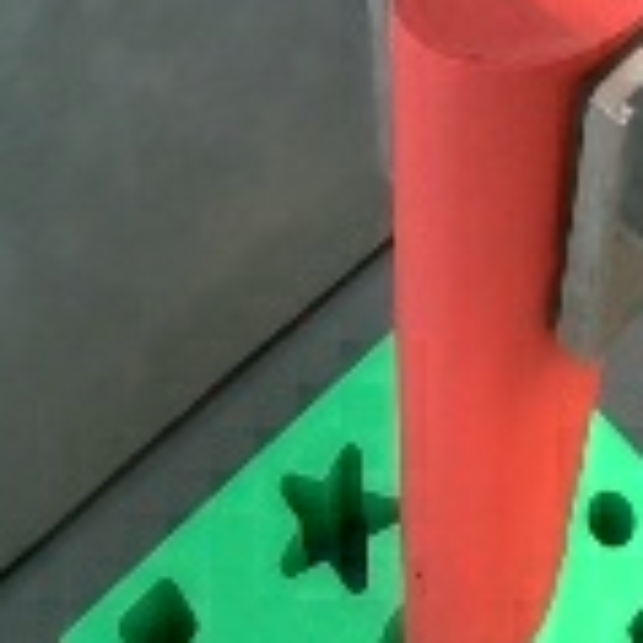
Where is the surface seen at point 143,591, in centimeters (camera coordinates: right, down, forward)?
(-7.4, 8.6, 36.9)

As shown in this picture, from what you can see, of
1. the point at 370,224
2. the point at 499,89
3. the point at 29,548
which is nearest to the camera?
the point at 499,89

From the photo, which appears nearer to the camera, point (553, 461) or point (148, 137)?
point (553, 461)

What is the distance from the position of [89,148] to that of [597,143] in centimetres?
36.0

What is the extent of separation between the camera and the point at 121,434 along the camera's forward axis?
0.451m

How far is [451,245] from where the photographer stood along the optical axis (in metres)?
0.140

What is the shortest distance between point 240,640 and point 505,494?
205 millimetres

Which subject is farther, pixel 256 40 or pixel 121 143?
pixel 256 40

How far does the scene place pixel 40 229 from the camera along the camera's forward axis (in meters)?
0.429

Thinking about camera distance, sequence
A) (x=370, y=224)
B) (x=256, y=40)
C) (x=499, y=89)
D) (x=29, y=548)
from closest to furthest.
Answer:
(x=499, y=89), (x=29, y=548), (x=256, y=40), (x=370, y=224)

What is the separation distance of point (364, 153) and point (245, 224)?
8.0 cm

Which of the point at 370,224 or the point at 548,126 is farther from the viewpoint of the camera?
the point at 370,224

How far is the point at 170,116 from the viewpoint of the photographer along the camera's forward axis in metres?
0.455

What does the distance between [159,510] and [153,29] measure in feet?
0.596

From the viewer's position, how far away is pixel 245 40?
47.0 centimetres

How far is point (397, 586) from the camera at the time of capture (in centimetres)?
35.7

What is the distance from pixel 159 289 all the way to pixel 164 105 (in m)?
0.070

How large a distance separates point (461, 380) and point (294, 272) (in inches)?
13.17

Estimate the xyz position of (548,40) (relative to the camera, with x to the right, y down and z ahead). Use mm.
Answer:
(31, -29, 116)

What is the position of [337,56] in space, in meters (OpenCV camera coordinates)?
(0.011, -0.113, 0.493)

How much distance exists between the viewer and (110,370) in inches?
17.59

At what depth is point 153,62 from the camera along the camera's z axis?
17.68 inches

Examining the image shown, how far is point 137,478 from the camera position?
1.490 ft
